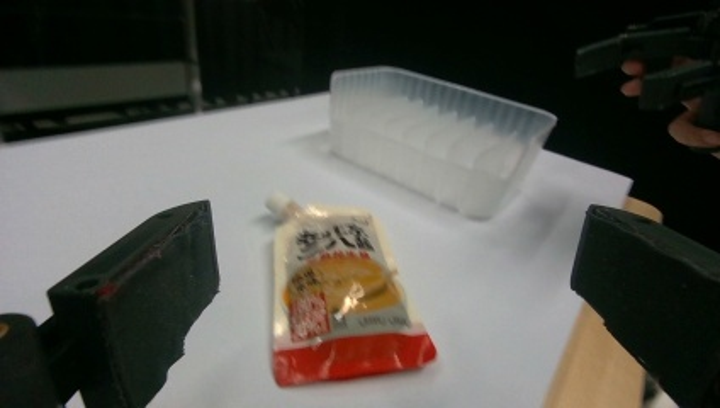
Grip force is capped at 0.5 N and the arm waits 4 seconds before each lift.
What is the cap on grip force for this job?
0.5 N
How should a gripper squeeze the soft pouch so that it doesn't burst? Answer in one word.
Gently
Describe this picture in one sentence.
A printed food pouch with a red bottom edge lies between two dark gripper fingers, with a translucent plastic box behind it.
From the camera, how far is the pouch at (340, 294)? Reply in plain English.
0.234 m or so.
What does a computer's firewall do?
Filters network traffic
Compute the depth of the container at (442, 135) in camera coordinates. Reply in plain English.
Depth: 0.387 m.
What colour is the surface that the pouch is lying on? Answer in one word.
White
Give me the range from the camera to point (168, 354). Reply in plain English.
Depth: 0.073 m.
